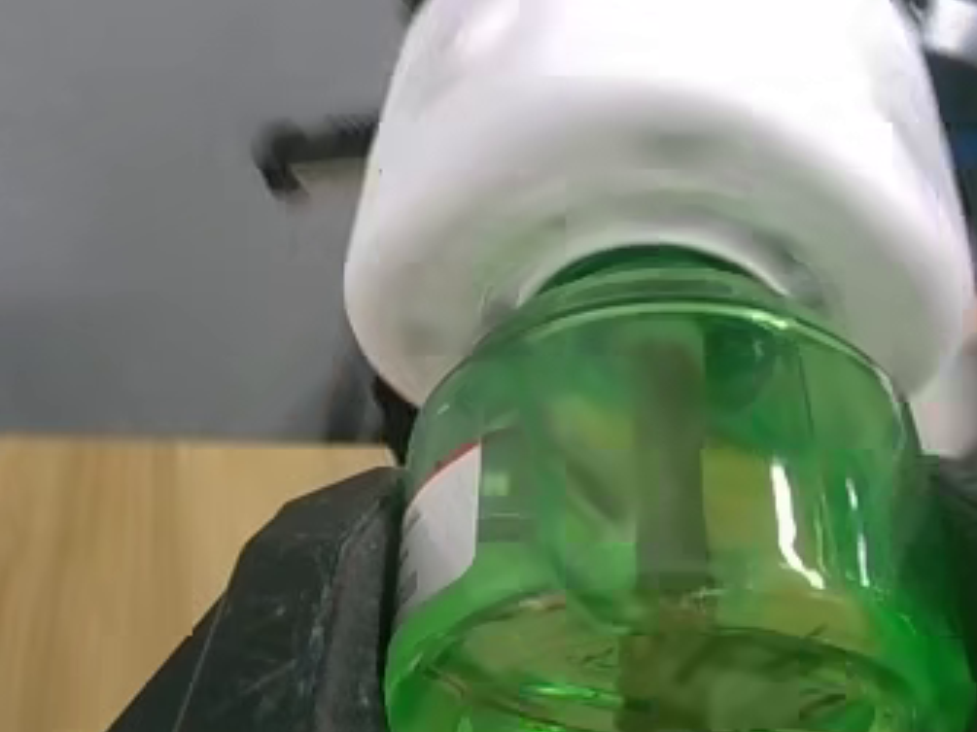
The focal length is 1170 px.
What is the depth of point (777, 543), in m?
0.074
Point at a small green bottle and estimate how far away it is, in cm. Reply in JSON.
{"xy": [672, 634], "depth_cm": 7.4}
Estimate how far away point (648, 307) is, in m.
0.083
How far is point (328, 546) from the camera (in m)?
0.077
